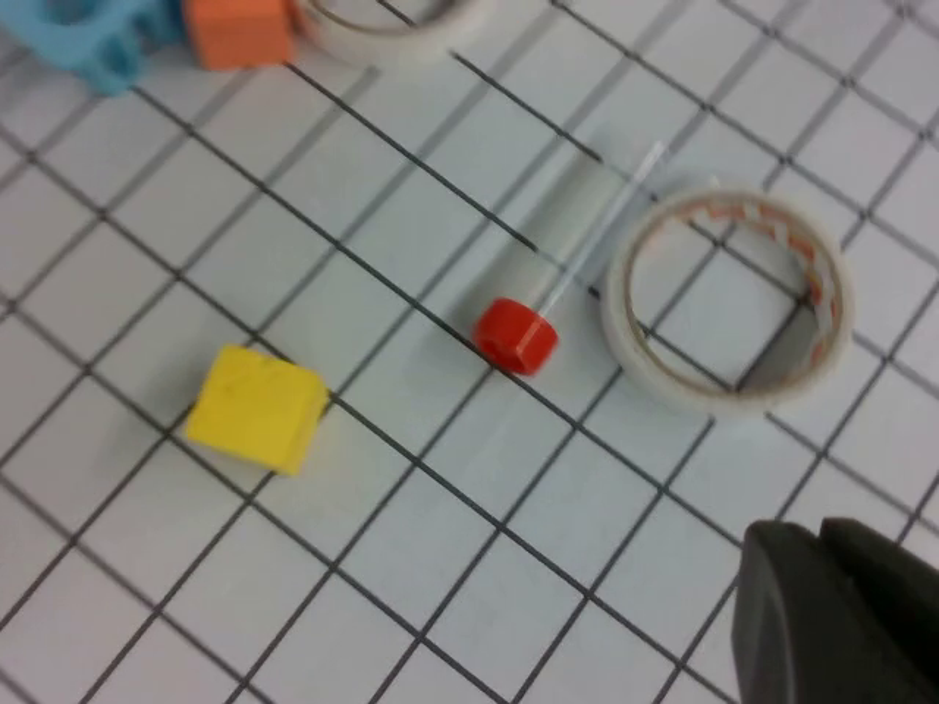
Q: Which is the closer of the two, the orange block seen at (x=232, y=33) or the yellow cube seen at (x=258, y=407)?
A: The yellow cube is in front.
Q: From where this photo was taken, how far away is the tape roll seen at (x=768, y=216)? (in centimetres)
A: Approximately 35.7 cm.
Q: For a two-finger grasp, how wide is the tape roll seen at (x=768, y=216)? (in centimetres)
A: Maybe 9.4 cm.
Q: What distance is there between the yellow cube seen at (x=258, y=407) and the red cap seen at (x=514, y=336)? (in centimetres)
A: Straight line: 9.4 cm.
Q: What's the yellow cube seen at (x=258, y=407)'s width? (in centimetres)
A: Approximately 4.1 cm.
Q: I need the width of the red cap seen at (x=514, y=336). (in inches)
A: Something like 1.2 in.
